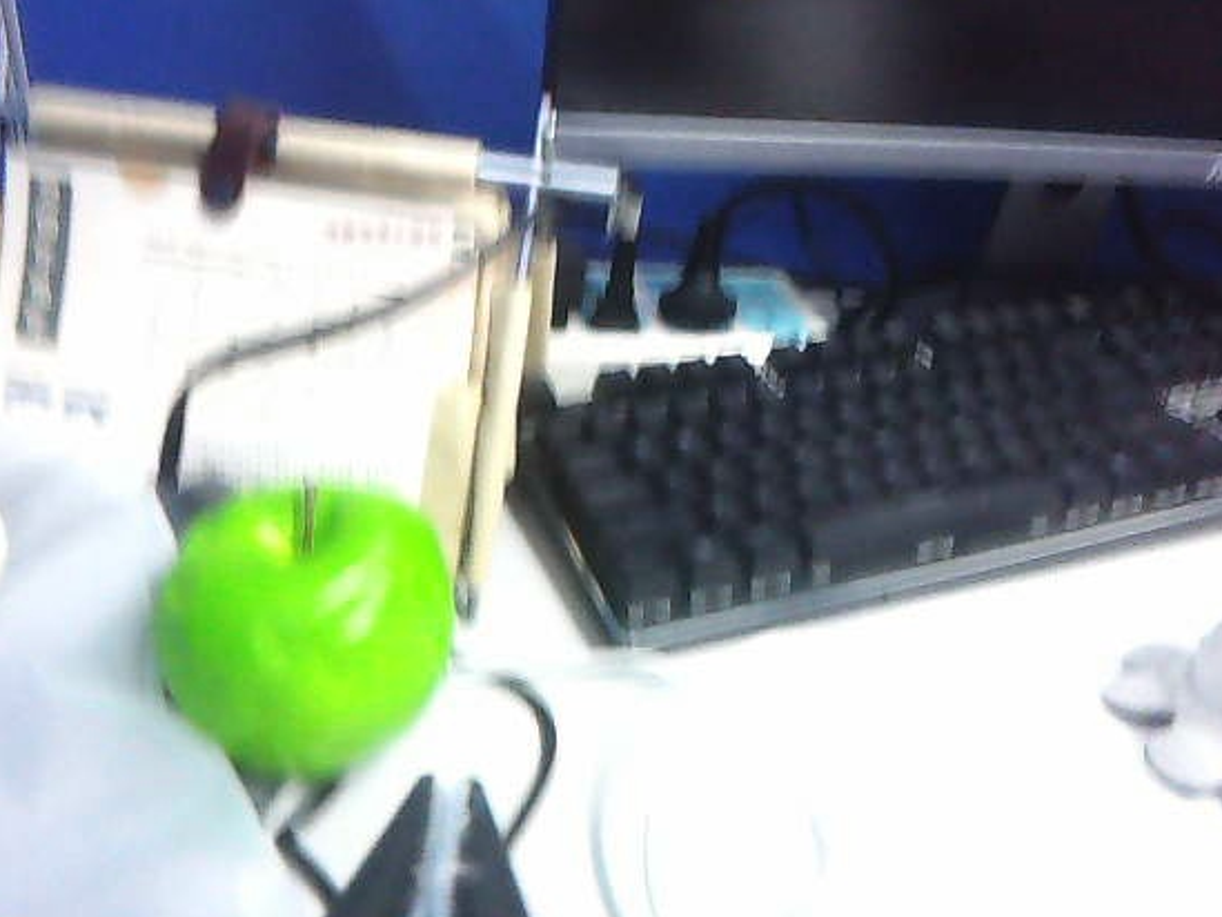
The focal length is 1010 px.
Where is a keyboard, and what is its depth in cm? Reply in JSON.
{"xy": [960, 441], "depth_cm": 41.8}
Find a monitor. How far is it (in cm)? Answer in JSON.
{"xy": [822, 14], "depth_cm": 38.5}
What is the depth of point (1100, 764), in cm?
32.8
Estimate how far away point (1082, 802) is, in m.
0.315
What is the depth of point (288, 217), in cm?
34.3
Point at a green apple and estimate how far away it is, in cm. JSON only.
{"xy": [301, 648], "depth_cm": 24.9}
